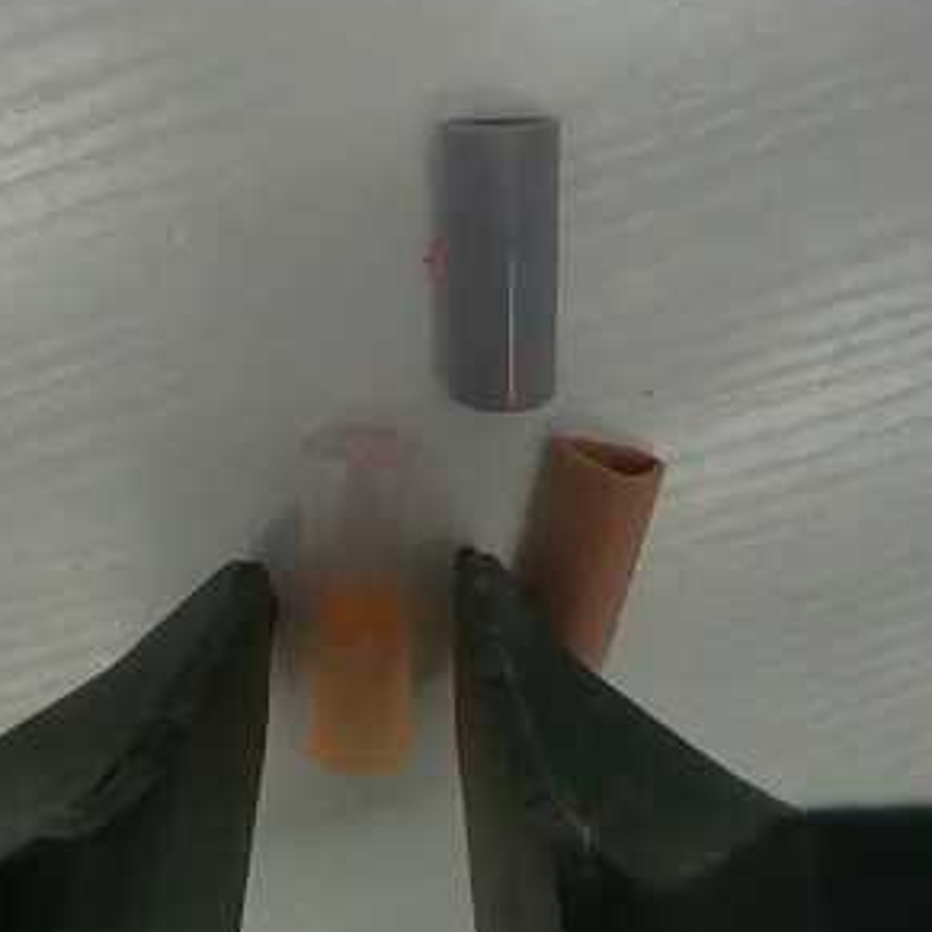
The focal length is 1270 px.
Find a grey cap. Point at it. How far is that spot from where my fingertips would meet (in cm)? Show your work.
Where the fingertips would meet: at (358, 589), depth ≈ 14.9 cm
Grey cap: at (494, 254), depth ≈ 13.5 cm
Ahead = object depth - fingertip depth = 13.5 - 14.9 = -1.4 cm
Right of the fingertips ≈ 1.5 cm
Down from the fingertips ≈ -3.7 cm
Distance = √(ahead² + right² + down²) = √((-1.4)² + 1.5² + (-3.7)²) = 4.2 cm
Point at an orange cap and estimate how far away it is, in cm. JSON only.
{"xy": [360, 651], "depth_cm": 14.7}
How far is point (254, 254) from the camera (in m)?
0.140
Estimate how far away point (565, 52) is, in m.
0.135
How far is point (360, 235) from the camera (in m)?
0.140
